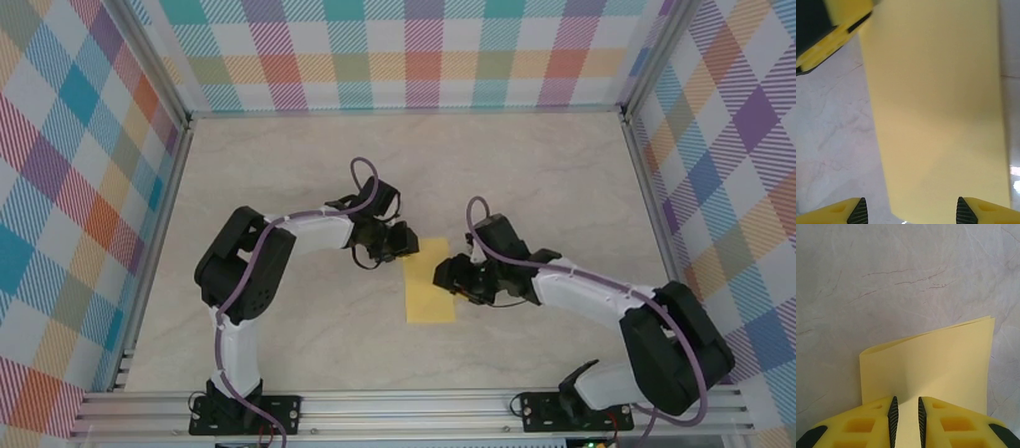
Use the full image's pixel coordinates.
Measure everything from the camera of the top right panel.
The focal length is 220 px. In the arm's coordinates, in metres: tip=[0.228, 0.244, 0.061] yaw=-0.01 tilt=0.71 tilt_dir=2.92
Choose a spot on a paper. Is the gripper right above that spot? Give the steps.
Paper: pixel (938, 103)
Spot straight below the gripper: (967, 163)
Gap right in the image ≈ -0.020 m
Gap up in the image ≈ 0.034 m
Image right, in the arm's axes = (cos(yaw), sin(yaw)) = (cos(-0.01), sin(-0.01)) = (1.000, -0.010)
Image up, in the arm's axes = (-sin(yaw), cos(yaw)) = (0.010, 1.000)
Move = gap right * image right + gap up * image up = -0.020 * (1.000, -0.010) + 0.034 * (0.010, 1.000) = (-0.020, 0.034) m
New position = tip + move = (0.228, 0.244) + (-0.020, 0.034) = (0.208, 0.278) m
Length of the move = sqrt((-0.020)^2 + 0.034^2) = 0.039 m
Lined up (within 0.02 m)? 0.039 >= 0.02, so no
